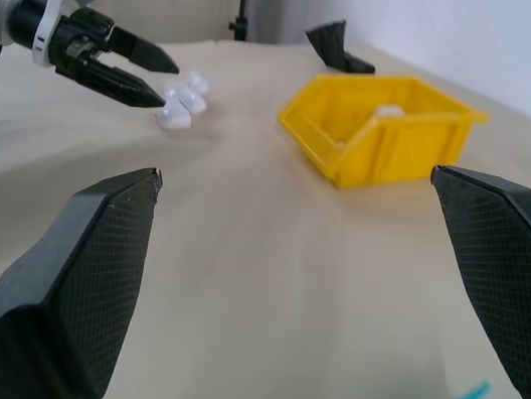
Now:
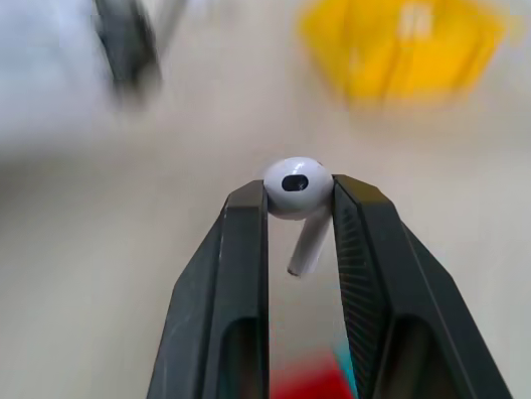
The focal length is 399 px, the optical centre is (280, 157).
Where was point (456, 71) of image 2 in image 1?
[435, 153]
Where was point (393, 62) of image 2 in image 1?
[378, 143]
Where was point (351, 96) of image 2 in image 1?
[339, 176]
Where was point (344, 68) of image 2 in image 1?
[331, 149]
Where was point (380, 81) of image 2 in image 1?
[367, 161]
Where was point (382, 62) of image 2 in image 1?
[368, 143]
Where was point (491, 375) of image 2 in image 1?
on the gripper
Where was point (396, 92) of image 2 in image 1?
[382, 173]
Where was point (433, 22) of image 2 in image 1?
[406, 113]
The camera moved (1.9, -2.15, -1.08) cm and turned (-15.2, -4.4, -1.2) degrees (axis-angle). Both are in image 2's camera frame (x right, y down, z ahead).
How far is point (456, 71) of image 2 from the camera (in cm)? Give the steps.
In image 1: (435, 153)
Lens distortion: small
With the camera's turn undone = (435, 153) rotated by (15.2, 4.4, 1.2) degrees = (480, 46)
Parallax in y = 46 - 71 = -25 px
Pixels from centre = 46 - 157 = -111 px
Depth = (focal length · move down - pixels from centre · move ahead) / parallax = (399 · (-2.15) - (-111) · (-1.08)) / (-25) = (-857.85 - 119.88) / (-25) = -977.73 / (-25) = 39.1 cm
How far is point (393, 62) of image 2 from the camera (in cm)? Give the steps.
In image 1: (378, 143)
Lens distortion: small
With the camera's turn undone = (378, 143) rotated by (15.2, 4.4, 1.2) degrees = (418, 34)
Parallax in y = 34 - 62 = -28 px
Pixels from centre = 34 - 157 = -123 px
Depth = (focal length · move down - pixels from centre · move ahead) / parallax = (399 · (-2.15) - (-123) · (-1.08)) / (-28) = (-857.85 - 132.84) / (-28) = -990.69 / (-28) = 35.4 cm
